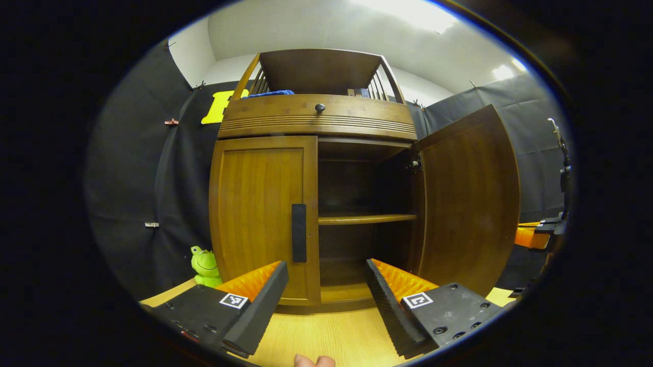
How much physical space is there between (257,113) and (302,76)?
0.528 meters

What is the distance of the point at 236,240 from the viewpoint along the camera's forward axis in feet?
1.106

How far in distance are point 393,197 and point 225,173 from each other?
51.5cm

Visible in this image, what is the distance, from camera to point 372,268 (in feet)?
0.406

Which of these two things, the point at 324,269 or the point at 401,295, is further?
the point at 324,269

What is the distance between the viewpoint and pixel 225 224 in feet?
1.105

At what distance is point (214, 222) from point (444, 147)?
56.4 centimetres

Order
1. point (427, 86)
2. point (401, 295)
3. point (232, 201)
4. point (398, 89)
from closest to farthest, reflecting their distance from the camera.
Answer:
point (401, 295)
point (232, 201)
point (398, 89)
point (427, 86)

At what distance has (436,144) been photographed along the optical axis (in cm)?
29.1

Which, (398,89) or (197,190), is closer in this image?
(398,89)

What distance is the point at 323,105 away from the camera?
0.365 meters

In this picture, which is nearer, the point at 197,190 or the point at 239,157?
the point at 239,157

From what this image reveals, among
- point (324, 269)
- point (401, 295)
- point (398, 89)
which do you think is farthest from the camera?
point (324, 269)

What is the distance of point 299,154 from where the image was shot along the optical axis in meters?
0.371

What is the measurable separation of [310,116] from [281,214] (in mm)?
284

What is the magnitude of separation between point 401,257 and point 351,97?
22.06 inches

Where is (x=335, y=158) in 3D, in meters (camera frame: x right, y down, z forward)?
(0.040, -0.119, 0.618)

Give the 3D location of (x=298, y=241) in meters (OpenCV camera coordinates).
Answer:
(-0.056, 0.133, 0.319)

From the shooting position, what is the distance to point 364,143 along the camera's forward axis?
0.394m

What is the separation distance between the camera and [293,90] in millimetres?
799

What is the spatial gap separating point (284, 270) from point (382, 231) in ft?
1.814

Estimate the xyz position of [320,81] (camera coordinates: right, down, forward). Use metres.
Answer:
(-0.024, -0.640, 0.719)

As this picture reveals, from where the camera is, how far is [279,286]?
11.0 centimetres
